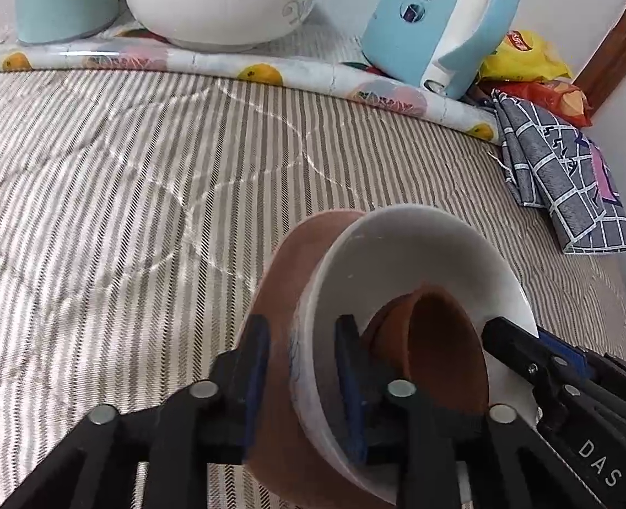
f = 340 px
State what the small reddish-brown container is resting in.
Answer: The small reddish-brown container is in a whitish bowl.
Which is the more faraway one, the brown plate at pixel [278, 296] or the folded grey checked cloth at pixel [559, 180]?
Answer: the folded grey checked cloth
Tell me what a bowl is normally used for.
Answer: A bowl is normally used for holding or serving food.
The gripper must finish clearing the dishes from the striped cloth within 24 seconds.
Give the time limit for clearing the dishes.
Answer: 24 seconds
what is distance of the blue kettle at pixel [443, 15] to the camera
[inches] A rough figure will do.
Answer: 10 inches
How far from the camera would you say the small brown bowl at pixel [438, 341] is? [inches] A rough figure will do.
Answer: 5 inches
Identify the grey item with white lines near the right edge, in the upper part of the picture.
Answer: It is a folded grey cloth with a checked pattern of white lines.
